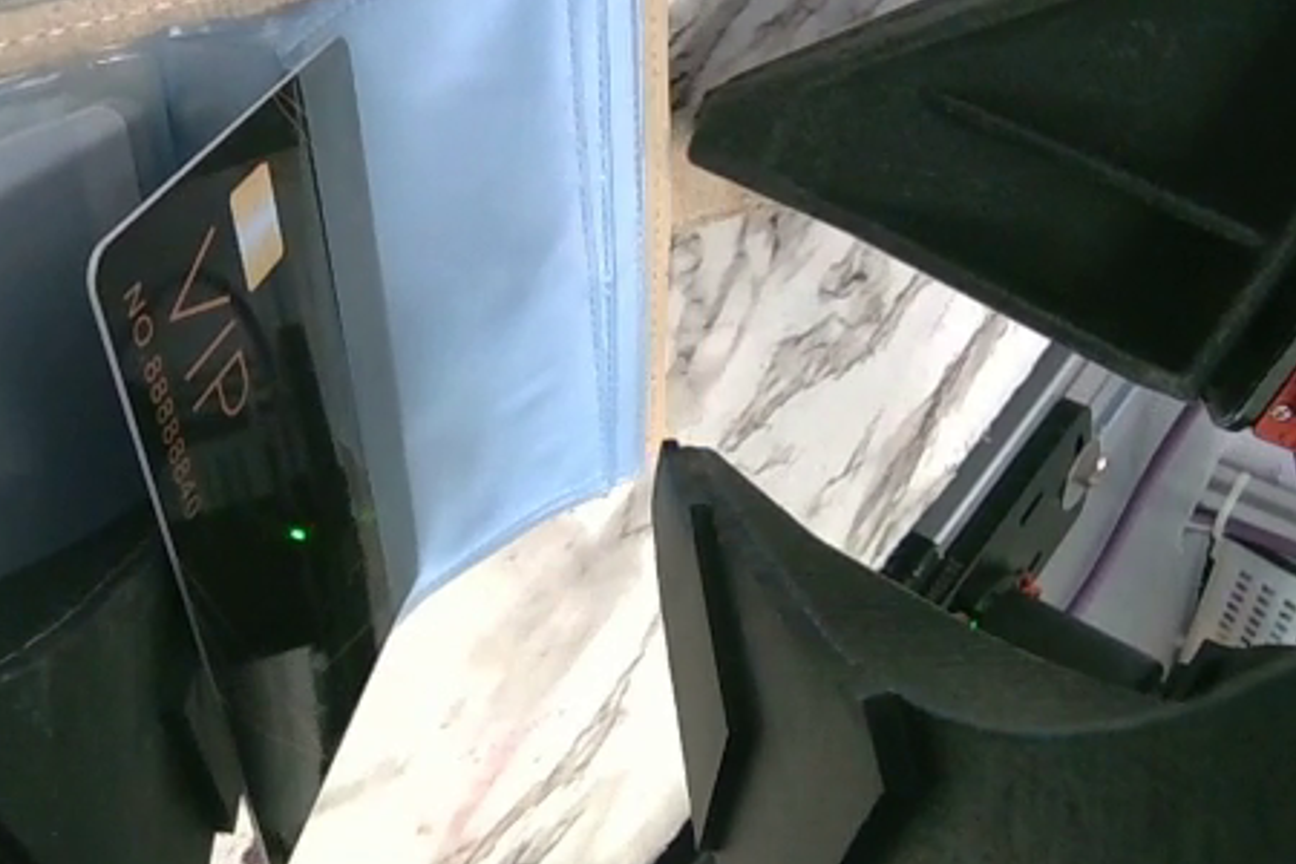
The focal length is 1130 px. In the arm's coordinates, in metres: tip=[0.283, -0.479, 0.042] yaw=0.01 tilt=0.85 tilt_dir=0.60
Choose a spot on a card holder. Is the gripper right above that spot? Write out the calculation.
Card holder: at (162, 27)
Spot straight below the gripper: (403, 434)
Error right in the image ≈ -0.023 m
Error up in the image ≈ 0.057 m
Image right, in the arm's axes = (cos(yaw), sin(yaw)) = (cos(0.01), sin(0.01)) = (1.000, 0.010)
Image up, in the arm's axes = (-sin(yaw), cos(yaw)) = (-0.010, 1.000)
Move = error right * image right + error up * image up = -0.023 * (1.000, 0.010) + 0.057 * (-0.010, 1.000) = (-0.024, 0.057) m
Target = tip + move = (0.283, -0.479) + (-0.024, 0.057) = (0.259, -0.422) m
Distance to move = sqrt((-0.024)^2 + 0.057^2) = 0.062 m
Lined up (within 0.02 m)? 0.062 >= 0.02, so no
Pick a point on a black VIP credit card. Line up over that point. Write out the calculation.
Black VIP credit card: at (263, 444)
Spot straight below the gripper: (403, 434)
Error right in the image ≈ -0.030 m
Error up in the image ≈ 0.016 m
Image right, in the arm's axes = (cos(yaw), sin(yaw)) = (cos(0.01), sin(0.01)) = (1.000, 0.010)
Image up, in the arm's axes = (-sin(yaw), cos(yaw)) = (-0.010, 1.000)
Move = error right * image right + error up * image up = -0.030 * (1.000, 0.010) + 0.016 * (-0.010, 1.000) = (-0.030, 0.016) m
Target = tip + move = (0.283, -0.479) + (-0.030, 0.016) = (0.253, -0.463) m
Distance to move = sqrt((-0.030)^2 + 0.016^2) = 0.034 m
Already lined up (within 0.02 m)? 0.034 >= 0.02, so no
